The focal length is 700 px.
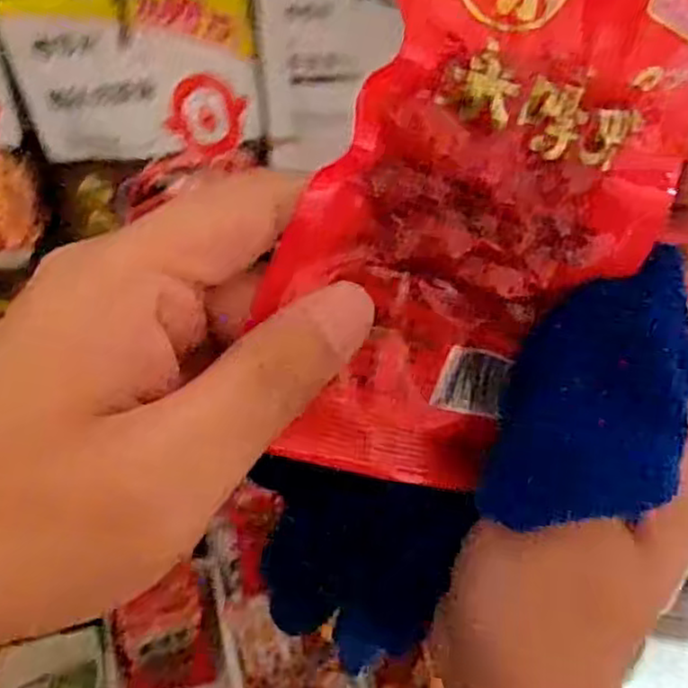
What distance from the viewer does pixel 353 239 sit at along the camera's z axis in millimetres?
152

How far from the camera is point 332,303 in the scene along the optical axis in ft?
0.501

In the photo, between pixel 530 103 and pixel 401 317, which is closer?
pixel 530 103

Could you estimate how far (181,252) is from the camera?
13.7 cm

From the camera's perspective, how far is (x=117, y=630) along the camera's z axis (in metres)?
0.707

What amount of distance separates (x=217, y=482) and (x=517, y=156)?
0.298 feet

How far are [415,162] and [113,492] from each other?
88 mm

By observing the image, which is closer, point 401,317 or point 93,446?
point 93,446

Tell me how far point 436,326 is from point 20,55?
46.6 cm

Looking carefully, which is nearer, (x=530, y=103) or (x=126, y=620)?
(x=530, y=103)

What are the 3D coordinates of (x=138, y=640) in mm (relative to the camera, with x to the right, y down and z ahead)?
(-203, 291, 703)

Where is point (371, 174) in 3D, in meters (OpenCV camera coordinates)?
(0.006, -0.035, 0.145)

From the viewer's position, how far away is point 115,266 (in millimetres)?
134

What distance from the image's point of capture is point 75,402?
133 mm

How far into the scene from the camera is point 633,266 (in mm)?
163

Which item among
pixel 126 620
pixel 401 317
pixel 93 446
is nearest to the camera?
pixel 93 446

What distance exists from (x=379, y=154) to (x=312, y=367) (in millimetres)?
47

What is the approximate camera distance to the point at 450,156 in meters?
0.142

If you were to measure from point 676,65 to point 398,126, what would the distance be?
2.45 inches

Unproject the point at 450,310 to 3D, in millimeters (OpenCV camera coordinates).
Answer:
(25, -8, 166)

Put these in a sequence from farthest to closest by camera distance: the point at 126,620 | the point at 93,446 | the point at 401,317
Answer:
the point at 126,620 → the point at 401,317 → the point at 93,446

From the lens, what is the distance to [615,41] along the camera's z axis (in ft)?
0.471

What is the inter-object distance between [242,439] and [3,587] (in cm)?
5.2
